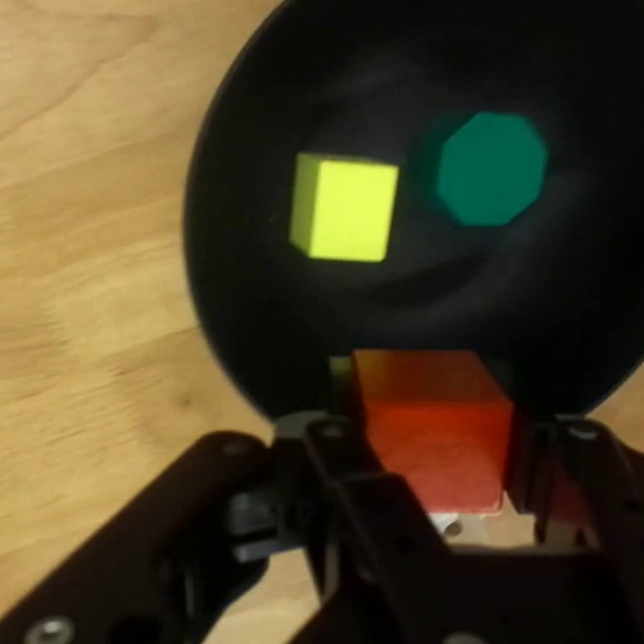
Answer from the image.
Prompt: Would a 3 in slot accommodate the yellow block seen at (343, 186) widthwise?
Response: Yes.

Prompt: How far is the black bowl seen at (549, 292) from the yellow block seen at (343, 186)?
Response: Just about 90 mm.

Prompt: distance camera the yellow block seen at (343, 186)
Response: It's about 232 mm away.

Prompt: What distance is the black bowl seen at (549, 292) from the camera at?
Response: Around 251 mm.

